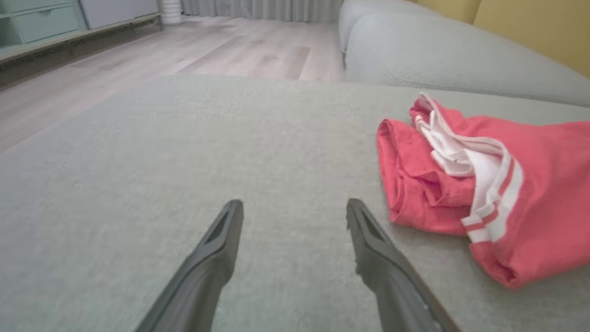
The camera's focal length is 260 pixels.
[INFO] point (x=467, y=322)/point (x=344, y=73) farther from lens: point (x=344, y=73)
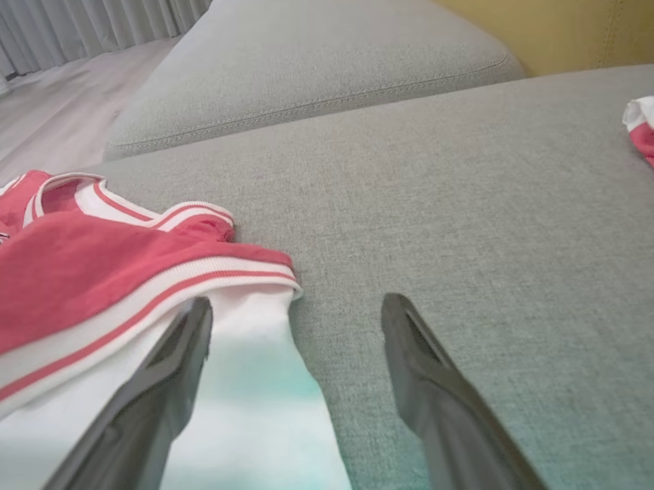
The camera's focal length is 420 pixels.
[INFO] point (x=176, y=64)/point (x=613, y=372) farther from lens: point (x=176, y=64)
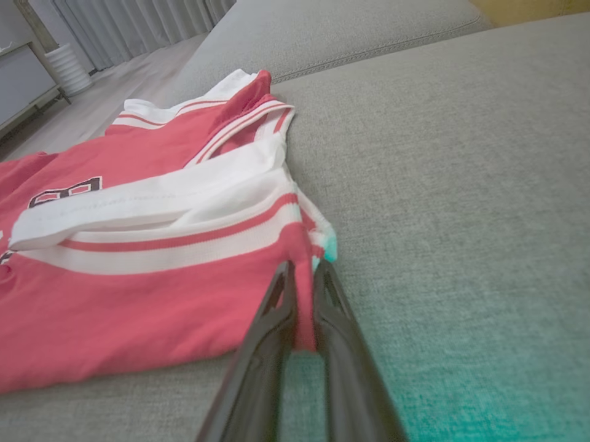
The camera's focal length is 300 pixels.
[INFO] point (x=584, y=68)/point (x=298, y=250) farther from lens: point (x=584, y=68)
